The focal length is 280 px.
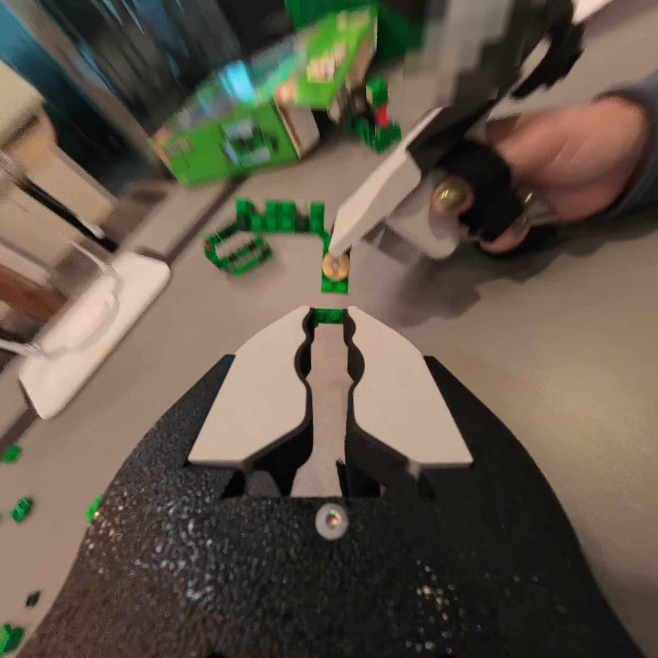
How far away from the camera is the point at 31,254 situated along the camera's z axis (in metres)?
2.69

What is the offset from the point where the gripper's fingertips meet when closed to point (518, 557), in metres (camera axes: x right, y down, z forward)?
(0.031, 0.047, -0.099)

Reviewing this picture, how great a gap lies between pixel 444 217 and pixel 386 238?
0.05 m

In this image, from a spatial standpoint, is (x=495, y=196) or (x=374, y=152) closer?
(x=495, y=196)

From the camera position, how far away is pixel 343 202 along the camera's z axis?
1.001ft

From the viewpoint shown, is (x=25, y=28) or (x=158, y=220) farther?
(x=25, y=28)

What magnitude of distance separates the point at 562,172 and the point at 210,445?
0.20m

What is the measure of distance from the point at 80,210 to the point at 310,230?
392.7 cm

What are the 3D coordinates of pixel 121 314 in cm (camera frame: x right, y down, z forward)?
(-27.3, -1.9, 36.4)

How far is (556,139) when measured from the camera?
0.13 m

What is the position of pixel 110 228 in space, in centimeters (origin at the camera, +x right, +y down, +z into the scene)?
(-214.7, -99.4, 271.7)

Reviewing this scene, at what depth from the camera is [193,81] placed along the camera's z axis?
2778 millimetres

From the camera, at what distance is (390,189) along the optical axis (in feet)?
0.43

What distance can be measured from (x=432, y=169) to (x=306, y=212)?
68mm

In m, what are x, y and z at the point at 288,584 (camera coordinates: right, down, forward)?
(-0.006, 0.039, 0.042)

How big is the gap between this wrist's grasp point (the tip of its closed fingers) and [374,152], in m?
0.28

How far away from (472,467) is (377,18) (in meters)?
0.58

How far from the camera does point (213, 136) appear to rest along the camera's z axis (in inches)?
15.54

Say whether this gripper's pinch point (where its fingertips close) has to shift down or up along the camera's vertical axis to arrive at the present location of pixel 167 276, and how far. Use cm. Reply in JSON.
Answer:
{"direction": "up", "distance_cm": 6.1}

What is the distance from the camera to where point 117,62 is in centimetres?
267.7

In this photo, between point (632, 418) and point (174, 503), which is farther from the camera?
point (632, 418)

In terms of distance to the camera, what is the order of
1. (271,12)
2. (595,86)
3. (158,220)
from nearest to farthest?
(595,86) < (158,220) < (271,12)

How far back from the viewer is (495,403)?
155 mm

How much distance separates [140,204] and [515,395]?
11.465 ft

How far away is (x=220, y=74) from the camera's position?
1.697ft

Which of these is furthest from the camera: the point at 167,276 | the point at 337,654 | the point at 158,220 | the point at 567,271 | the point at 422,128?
the point at 158,220

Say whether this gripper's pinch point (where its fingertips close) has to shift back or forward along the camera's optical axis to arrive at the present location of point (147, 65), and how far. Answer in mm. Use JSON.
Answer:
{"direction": "forward", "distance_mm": 2587}
